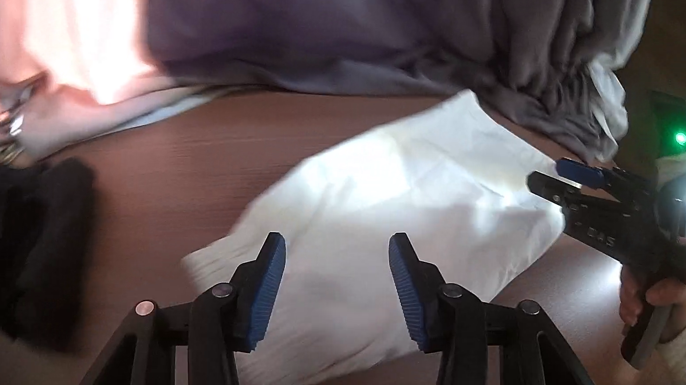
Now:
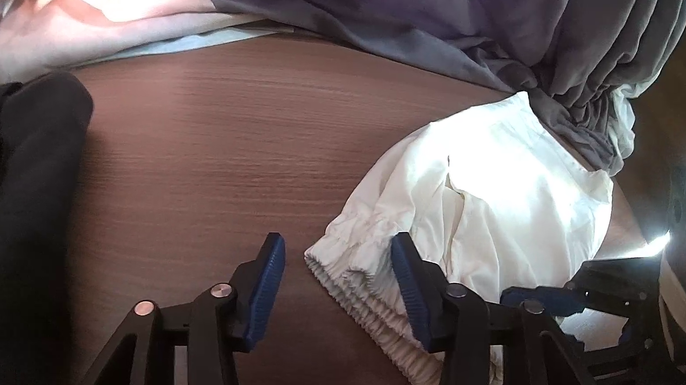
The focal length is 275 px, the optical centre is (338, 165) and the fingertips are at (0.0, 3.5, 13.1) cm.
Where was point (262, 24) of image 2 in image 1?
[213, 88]
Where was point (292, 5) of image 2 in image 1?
[231, 68]
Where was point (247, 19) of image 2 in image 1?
[200, 88]
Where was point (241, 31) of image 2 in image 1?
[198, 97]
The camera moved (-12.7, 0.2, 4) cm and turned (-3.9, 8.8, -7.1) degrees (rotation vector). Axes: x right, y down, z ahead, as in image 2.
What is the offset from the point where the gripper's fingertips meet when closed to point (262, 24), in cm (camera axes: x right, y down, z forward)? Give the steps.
In image 1: (213, 88)
Lens distortion: too large to triangulate
Depth: about 27.4 cm
Right of the camera: about -8.6 cm
Down from the camera: about -16.1 cm
Offset = (right, down, depth) - fingertips = (-8.6, -16.1, 27.4) - (0.0, 3.5, 13.1) = (-8.6, -19.6, 14.3) cm
Between the fingers? no
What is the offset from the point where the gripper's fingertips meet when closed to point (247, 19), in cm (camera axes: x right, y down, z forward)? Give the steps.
In image 1: (200, 88)
Lens distortion: too large to triangulate
Depth: about 25.6 cm
Right of the camera: about -10.0 cm
Down from the camera: about -15.9 cm
Offset = (right, down, depth) - fingertips = (-10.0, -15.9, 25.6) - (0.0, 3.5, 13.1) = (-10.0, -19.4, 12.5) cm
Between the fingers? no
